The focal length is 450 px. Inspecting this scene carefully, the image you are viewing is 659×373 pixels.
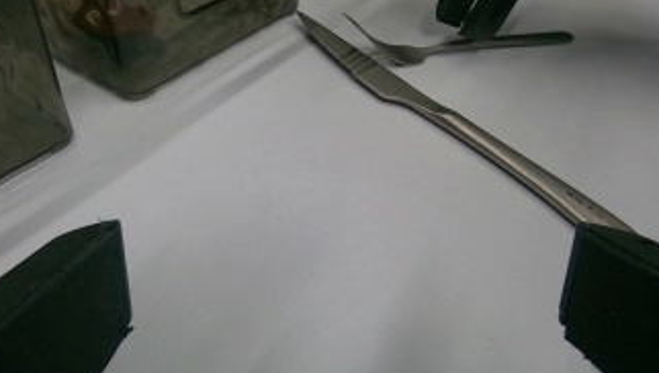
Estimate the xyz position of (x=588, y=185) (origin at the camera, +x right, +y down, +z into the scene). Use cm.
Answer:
(12.7, 0.0, 22.5)

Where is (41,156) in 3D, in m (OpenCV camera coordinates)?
(-0.122, -0.013, 0.182)

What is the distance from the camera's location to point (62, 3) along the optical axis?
0.642 ft

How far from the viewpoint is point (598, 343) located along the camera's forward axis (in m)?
0.08

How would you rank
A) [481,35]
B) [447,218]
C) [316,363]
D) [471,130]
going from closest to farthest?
[316,363] < [447,218] < [471,130] < [481,35]

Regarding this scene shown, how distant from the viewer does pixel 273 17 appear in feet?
0.94

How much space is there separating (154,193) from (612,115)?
0.26m

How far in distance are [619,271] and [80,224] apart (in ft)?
0.55

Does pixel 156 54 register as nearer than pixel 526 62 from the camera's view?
Yes

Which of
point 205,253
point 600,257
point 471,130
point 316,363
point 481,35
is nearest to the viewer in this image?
point 600,257

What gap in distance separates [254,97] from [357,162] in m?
0.07

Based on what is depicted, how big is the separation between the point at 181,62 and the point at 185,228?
4.04 inches

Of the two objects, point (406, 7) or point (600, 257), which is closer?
point (600, 257)

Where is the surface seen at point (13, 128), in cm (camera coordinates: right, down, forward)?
(-12.0, -2.2, 16.3)

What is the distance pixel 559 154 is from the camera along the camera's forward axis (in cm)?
23.9

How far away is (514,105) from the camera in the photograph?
0.27 metres

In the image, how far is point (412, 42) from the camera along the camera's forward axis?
12.00 inches

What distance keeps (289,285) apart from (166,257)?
0.05m

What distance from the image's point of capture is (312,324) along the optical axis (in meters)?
0.15

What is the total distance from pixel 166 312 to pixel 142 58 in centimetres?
12.4

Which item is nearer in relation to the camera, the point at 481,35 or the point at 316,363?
the point at 316,363

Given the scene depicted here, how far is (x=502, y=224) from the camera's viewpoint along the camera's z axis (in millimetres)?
195

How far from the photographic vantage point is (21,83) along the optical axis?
0.16 meters
